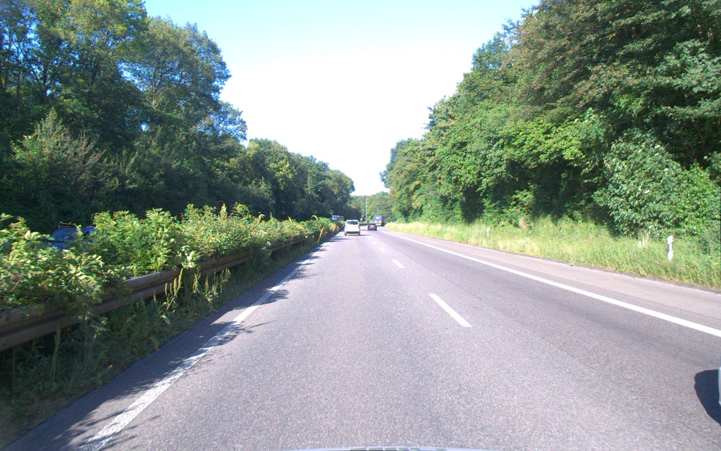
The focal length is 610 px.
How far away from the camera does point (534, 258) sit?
84.7 feet

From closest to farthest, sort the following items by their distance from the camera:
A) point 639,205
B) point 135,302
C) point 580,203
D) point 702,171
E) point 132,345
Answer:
point 132,345 < point 135,302 < point 702,171 < point 639,205 < point 580,203

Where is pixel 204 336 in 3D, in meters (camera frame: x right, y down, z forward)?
(-2.12, 1.43, 7.90)

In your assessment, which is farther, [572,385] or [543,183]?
[543,183]

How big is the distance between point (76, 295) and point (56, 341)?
37.8 inches

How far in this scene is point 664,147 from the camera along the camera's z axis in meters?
23.4

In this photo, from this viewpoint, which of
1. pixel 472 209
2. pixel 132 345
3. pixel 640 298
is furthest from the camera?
pixel 472 209

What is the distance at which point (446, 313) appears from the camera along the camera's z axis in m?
10.2

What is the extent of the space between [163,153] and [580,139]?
1689 inches

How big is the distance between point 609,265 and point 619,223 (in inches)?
223

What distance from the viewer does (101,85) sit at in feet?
205

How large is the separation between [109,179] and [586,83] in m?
37.6

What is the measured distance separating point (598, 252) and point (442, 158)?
36256mm

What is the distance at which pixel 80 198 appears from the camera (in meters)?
43.3

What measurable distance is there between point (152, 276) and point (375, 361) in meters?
3.63

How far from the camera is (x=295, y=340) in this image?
7.73m

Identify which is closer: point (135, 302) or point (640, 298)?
point (135, 302)

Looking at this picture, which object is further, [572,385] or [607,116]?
[607,116]

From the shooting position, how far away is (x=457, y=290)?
13.7m

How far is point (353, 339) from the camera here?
786cm

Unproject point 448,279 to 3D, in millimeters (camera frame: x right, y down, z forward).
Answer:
(2189, 1461, 16159)

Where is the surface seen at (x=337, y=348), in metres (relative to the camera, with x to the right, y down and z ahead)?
(-0.35, 1.46, 7.35)

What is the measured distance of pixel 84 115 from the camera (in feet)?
174
